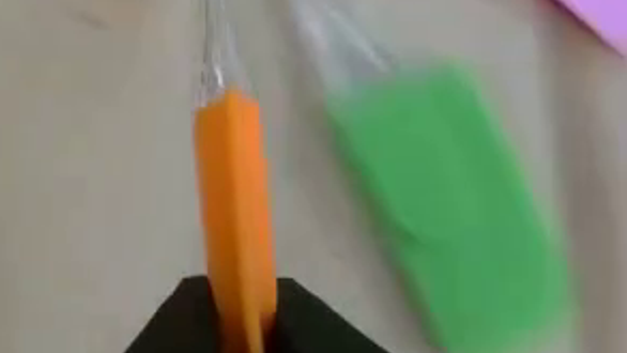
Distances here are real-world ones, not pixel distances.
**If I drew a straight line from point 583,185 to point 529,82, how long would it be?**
That's roughly 2.5 centimeters.

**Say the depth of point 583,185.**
About 16.4 centimeters from the camera.

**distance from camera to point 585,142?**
About 16.6 centimeters.

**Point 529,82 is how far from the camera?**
I'd estimate 16.8 centimeters.

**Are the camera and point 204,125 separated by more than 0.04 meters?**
Yes.

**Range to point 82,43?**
Point 82,43 sits about 15.1 centimeters away.

